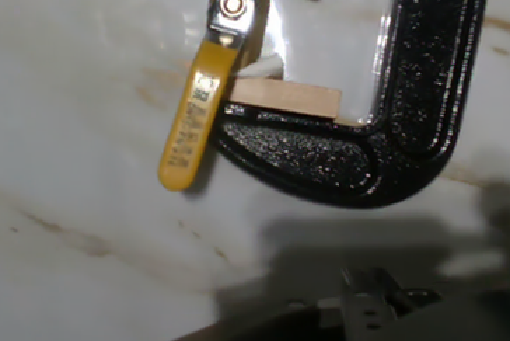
[request] Which half of the frame is the better place to drop a tool that must not touch the black C-clamp, left or right?
A) left B) right
[reply] A
[request] If this photo were flipped upside down, would the black C-clamp appear above the yellow lever handle?
A) no B) yes
[reply] A
[request] If the black C-clamp got shoved away from the yellow lever handle, would it move to the right from the camera's view?
A) no B) yes
[reply] B
[request] If the image is revealed gradually from the bottom up, which of the black C-clamp or the yellow lever handle appears last?
A) the black C-clamp B) the yellow lever handle
[reply] A
